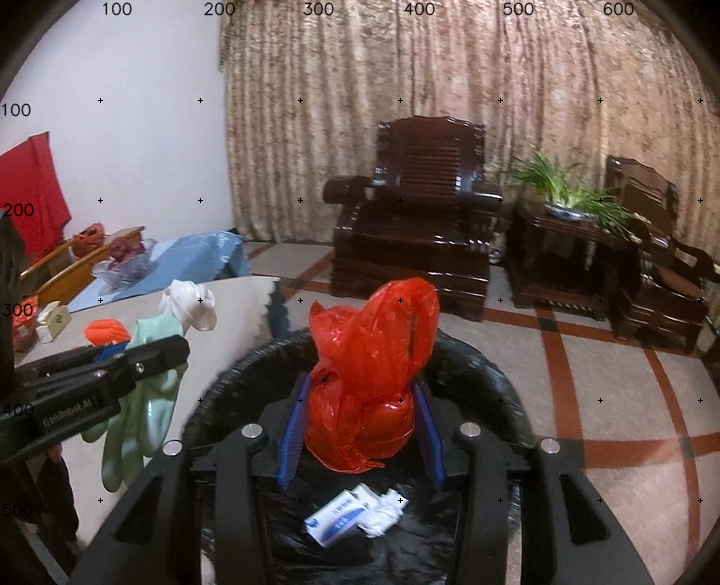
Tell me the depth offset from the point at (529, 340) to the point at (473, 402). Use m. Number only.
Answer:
-0.805
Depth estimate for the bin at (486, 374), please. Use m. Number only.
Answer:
0.275
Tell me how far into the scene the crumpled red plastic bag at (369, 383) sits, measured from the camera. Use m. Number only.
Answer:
0.101
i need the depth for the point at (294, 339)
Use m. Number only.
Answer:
0.348
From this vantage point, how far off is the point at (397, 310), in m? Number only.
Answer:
0.098
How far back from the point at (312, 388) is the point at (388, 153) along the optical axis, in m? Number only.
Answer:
1.476
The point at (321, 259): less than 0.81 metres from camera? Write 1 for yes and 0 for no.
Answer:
0
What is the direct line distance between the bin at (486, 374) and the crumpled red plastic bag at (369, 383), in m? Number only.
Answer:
0.225
